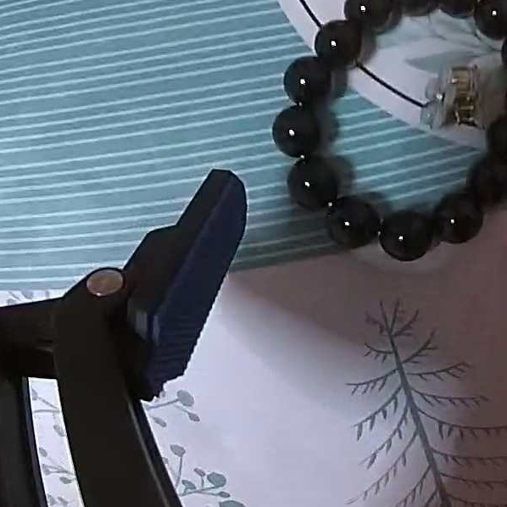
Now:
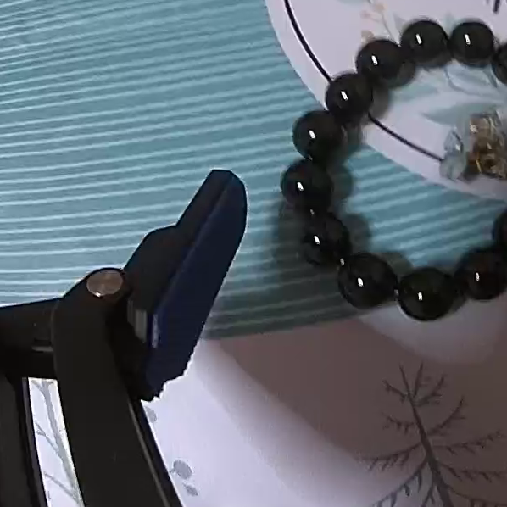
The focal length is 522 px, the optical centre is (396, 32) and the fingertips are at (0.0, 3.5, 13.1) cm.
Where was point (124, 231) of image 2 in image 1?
[121, 174]
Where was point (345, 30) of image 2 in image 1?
out of view
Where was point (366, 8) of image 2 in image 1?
out of view
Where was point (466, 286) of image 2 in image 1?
[442, 229]
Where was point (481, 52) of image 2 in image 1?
[465, 2]
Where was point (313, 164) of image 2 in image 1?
[303, 110]
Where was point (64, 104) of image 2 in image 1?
[56, 49]
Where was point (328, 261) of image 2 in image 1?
[317, 204]
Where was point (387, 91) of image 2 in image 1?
[374, 38]
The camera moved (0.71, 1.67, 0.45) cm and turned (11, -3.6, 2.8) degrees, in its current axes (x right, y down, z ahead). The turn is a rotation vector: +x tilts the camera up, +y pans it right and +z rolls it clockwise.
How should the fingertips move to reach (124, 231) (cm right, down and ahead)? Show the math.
Match in image 1: (121, 174)
Lens distortion: too large to triangulate
Estimated depth: about 13.7 cm
Right of the camera: about -8.4 cm
Down from the camera: about 6.1 cm
From the fingertips = (right, down, depth) - fingertips = (-8.4, 6.1, 13.7) - (0.0, 3.5, 13.1) = (-8.4, 2.6, 0.6) cm
Between the fingers? no
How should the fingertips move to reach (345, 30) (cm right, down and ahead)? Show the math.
Match in image 1: out of view, so can't triangulate
Estimated depth: about 18.7 cm
Right of the camera = (x - centre x) * depth / focal length = (345 - 396) * 18.7 / 522 = -1.8 cm
Down from the camera = (y - centre y) * depth / focal length = (30 - 32) * 18.7 / 522 = -0.1 cm
From the fingertips = (right, down, depth) - fingertips = (-1.8, -0.1, 18.7) - (0.0, 3.5, 13.1) = (-1.8, -3.6, 5.6) cm
Between the fingers? no
